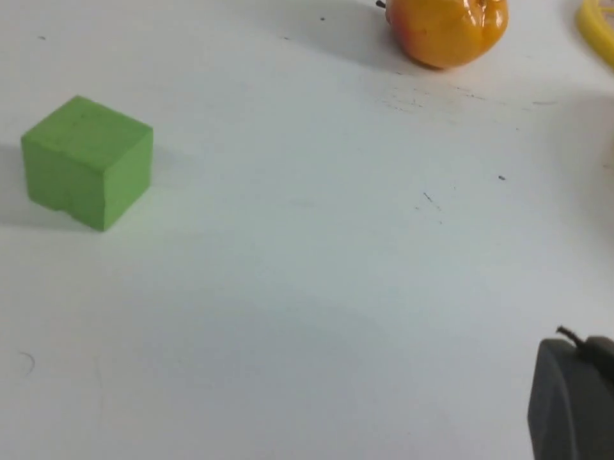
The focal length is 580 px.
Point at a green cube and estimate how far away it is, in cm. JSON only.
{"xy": [89, 160], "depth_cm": 21.9}
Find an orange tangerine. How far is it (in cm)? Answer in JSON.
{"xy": [447, 29], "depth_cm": 37.8}
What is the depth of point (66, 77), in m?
0.299
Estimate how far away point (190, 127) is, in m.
0.301
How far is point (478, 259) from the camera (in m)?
0.299
